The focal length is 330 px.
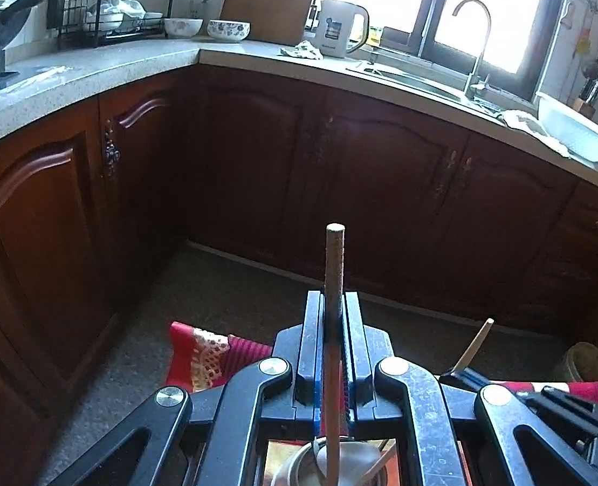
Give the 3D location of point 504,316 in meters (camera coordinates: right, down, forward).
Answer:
(0.792, 0.299, 1.095)

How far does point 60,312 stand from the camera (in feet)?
1.972

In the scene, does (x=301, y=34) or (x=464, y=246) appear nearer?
(x=464, y=246)

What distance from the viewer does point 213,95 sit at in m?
0.882

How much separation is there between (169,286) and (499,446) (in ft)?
3.842

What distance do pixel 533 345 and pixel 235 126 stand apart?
1433 mm

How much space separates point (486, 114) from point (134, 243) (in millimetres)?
1061

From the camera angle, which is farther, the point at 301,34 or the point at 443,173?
the point at 301,34

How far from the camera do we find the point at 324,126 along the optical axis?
34.34 inches

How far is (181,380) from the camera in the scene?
1.303 feet

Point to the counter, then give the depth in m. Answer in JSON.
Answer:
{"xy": [118, 66], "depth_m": 0.536}

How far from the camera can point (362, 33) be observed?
1036 mm

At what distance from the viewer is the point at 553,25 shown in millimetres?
873

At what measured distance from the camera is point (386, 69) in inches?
41.97

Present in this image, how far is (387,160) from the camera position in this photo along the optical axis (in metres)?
0.886

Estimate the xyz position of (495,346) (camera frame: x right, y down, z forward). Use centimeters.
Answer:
(76.2, 42.3, 110.4)

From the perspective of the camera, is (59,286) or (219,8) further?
(219,8)

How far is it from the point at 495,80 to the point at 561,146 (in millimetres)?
614
